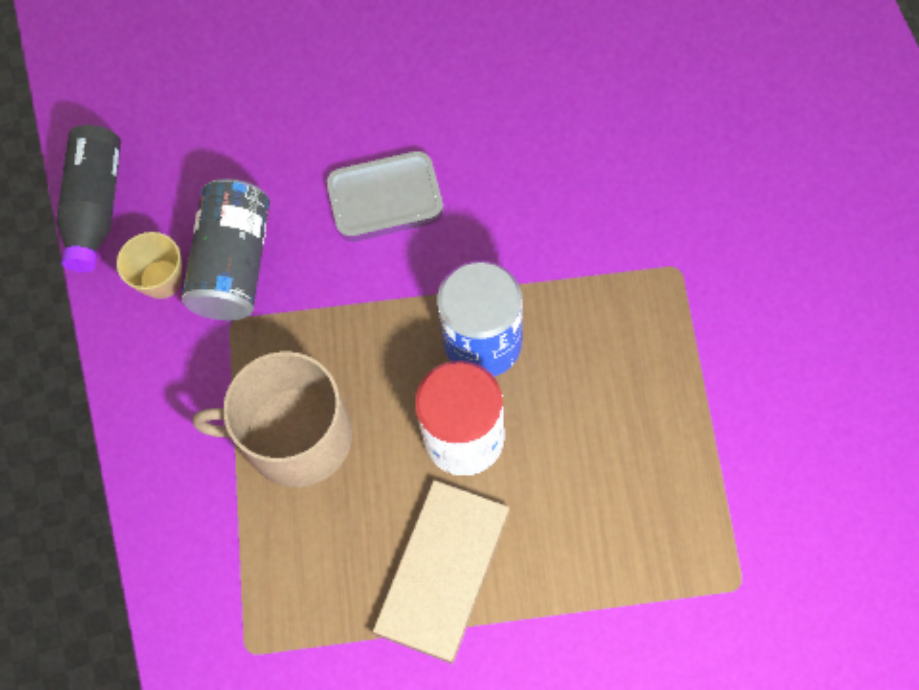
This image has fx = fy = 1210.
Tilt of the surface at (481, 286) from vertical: 90°
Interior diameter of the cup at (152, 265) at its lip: 5.5 centimetres
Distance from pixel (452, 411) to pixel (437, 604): 17.1 centimetres
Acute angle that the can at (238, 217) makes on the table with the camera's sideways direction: 85°
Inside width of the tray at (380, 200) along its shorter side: 6.5 centimetres
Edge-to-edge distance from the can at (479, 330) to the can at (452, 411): 2.2 centimetres
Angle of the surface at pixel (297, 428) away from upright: 90°
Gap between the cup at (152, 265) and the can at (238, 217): 0.7 centimetres
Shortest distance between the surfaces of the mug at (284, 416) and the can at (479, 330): 10.7 centimetres
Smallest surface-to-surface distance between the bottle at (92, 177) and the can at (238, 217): 8.7 centimetres
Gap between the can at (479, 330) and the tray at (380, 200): 10.1 centimetres
